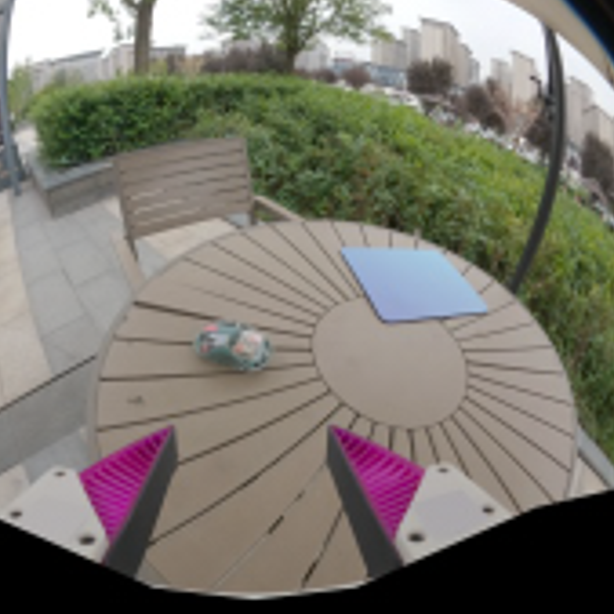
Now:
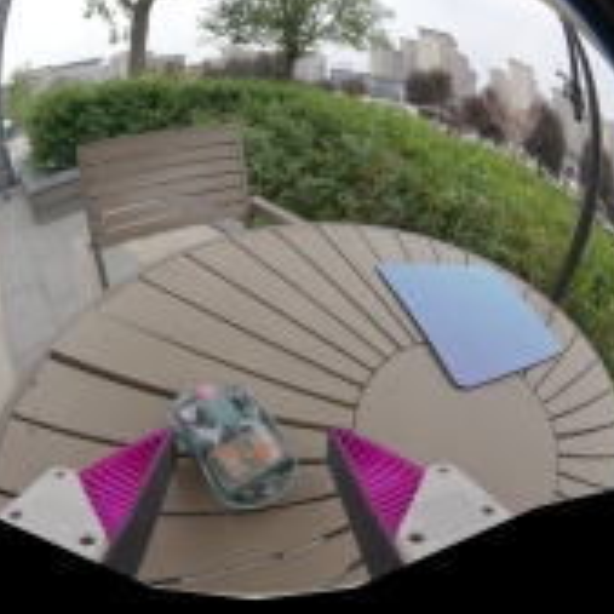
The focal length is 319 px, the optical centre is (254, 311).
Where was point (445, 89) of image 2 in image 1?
[446, 78]
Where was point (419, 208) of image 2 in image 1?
[408, 200]
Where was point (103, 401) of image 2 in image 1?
[173, 326]
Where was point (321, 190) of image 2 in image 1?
[319, 183]
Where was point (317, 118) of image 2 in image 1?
[316, 114]
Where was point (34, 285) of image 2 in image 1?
[56, 273]
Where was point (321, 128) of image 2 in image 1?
[319, 125]
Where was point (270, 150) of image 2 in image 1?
[272, 147]
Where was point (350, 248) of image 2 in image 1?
[324, 239]
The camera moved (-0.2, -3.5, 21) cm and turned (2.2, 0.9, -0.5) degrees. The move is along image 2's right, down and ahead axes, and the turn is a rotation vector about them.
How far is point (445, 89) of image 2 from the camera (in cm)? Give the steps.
Same point in image 1: (446, 78)
Lens distortion: too large to triangulate
Estimated depth ≈ 353.7 cm
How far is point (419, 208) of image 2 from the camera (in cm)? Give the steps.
Same point in image 1: (408, 200)
Lens distortion: too large to triangulate
Estimated depth ≈ 154.3 cm
